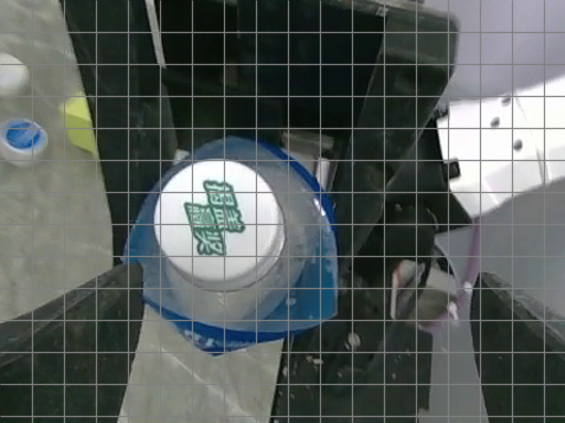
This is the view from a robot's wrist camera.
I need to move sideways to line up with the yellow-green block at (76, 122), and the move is 179mm left.
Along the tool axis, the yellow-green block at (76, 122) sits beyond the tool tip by 238mm.
